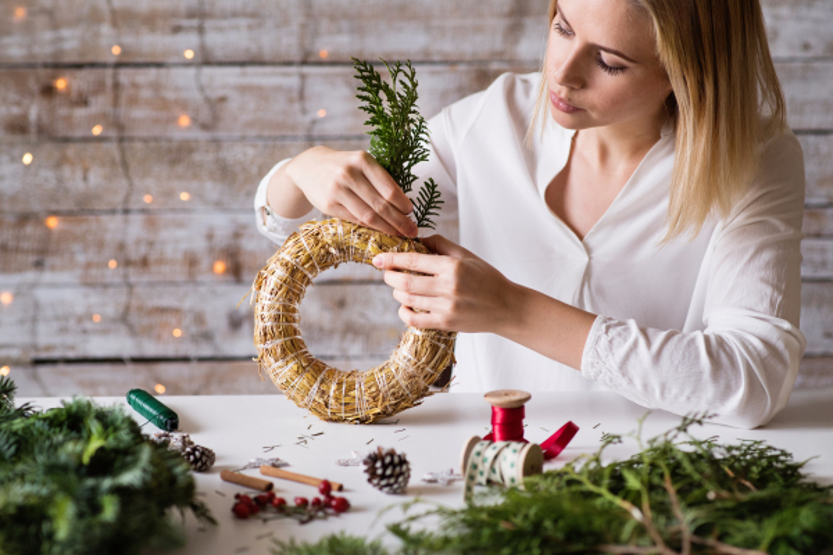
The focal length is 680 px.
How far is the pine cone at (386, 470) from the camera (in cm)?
84.8
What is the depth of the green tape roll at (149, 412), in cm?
110.4
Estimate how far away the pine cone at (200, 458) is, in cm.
92.2
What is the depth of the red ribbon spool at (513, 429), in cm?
93.1
